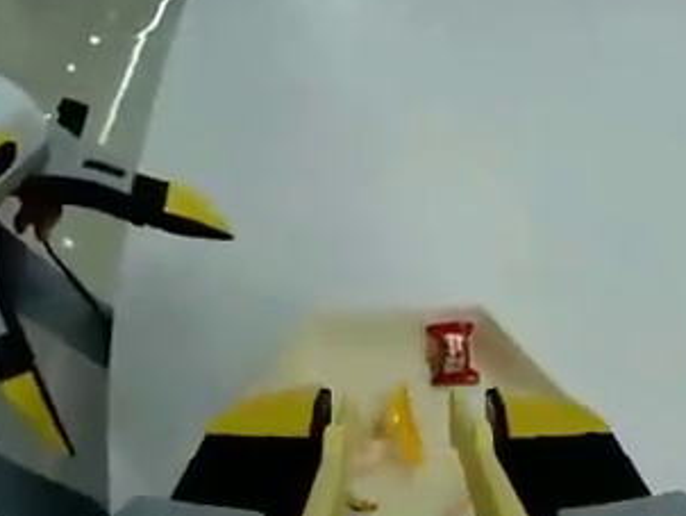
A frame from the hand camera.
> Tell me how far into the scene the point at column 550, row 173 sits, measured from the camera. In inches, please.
Roughly 17 in
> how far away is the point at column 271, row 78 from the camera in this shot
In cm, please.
Roughly 55 cm
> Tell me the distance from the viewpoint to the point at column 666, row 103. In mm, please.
Roughly 486 mm
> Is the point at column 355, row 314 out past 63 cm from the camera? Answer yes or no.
No
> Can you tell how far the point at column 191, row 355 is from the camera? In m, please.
Roughly 0.33 m
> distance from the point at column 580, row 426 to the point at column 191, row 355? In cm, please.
Roughly 30 cm
